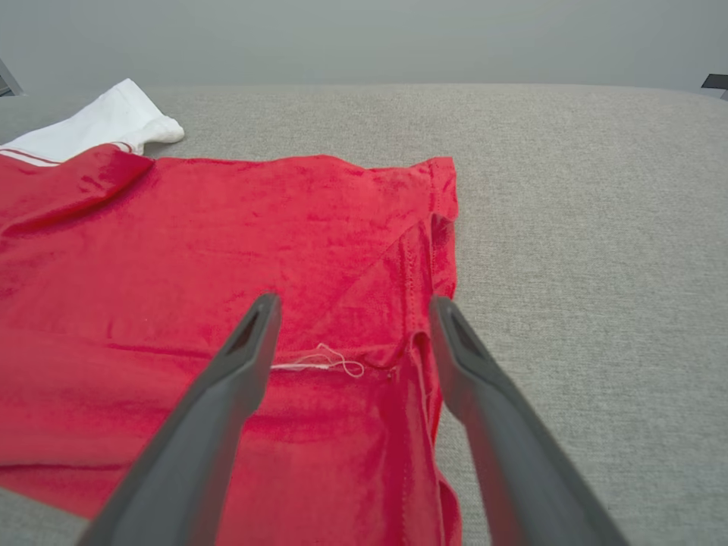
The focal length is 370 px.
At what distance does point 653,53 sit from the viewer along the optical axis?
51.2 centimetres

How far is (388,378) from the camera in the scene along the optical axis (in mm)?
168

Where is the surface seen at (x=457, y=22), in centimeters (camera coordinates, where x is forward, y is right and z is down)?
(50.3, 12.6, -33.8)

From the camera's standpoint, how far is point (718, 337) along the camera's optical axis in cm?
18.9

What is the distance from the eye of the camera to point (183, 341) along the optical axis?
183mm

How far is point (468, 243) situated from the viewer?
224mm

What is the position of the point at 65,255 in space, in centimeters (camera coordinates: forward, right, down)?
(21.6, -18.5, -1.1)

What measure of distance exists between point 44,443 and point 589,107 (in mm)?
447

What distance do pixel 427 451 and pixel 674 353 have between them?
13.4 centimetres

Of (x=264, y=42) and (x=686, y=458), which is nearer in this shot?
(x=686, y=458)

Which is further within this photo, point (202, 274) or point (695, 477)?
point (202, 274)

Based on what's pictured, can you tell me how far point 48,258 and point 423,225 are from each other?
0.226 m

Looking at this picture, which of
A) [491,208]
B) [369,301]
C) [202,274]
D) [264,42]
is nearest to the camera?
[369,301]

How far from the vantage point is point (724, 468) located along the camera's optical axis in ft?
0.508

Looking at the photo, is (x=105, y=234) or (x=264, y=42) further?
(x=264, y=42)

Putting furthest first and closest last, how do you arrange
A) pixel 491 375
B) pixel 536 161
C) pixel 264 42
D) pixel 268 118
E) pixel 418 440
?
pixel 264 42
pixel 268 118
pixel 536 161
pixel 418 440
pixel 491 375

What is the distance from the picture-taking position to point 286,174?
0.254 metres

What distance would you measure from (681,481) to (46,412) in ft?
0.909

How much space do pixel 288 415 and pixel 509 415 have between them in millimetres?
114

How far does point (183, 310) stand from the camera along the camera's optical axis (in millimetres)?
196

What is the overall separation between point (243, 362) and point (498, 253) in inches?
6.95

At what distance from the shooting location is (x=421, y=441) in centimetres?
14.8

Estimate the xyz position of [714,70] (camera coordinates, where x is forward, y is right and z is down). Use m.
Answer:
(0.522, 0.491, -0.283)
